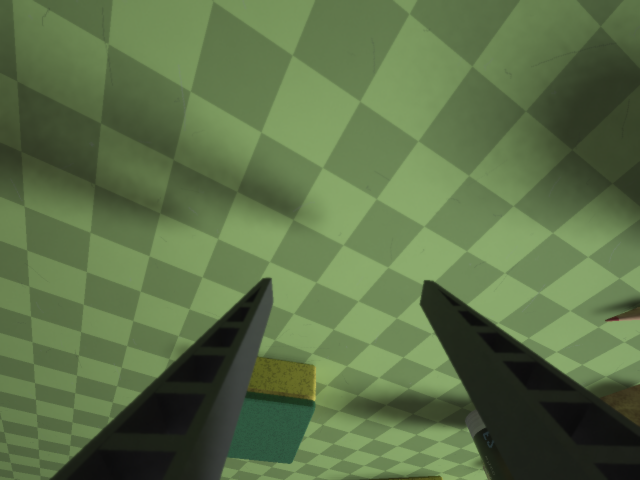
What's the range from the camera to the sponge at (x=275, y=411)?
Options: 25.8 centimeters | 39.2 centimeters | 17.0 centimeters
17.0 centimeters
how far away is the surface at (x=456, y=11) from the camera in this shot
Options: 8.9 centimeters | 19.0 centimeters | 40.8 centimeters
8.9 centimeters
Tell me the distance between the camera and the surface at (x=306, y=7).
Options: 2.8 centimeters | 8.9 centimeters | 5.0 centimeters
8.9 centimeters
How far away from the viewer does the surface at (x=196, y=144) sit?
Options: 5.6 centimeters | 11.3 centimeters
11.3 centimeters
whats closer to the camera the surface at (x=137, y=198) or the surface at (x=88, y=273)
Options: the surface at (x=137, y=198) | the surface at (x=88, y=273)
the surface at (x=137, y=198)
What's the z-distance of the surface at (x=500, y=183) from the camera?
Options: 17.7 centimeters | 12.0 centimeters
12.0 centimeters
Need depth of the surface at (x=3, y=72) from the camera.
Options: 6.6 centimeters | 15.1 centimeters | 9.9 centimeters
9.9 centimeters
Next, the distance between the surface at (x=456, y=11) and the sponge at (x=275, y=411).
Options: 12.9 centimeters | 42.8 centimeters | 23.5 centimeters
23.5 centimeters
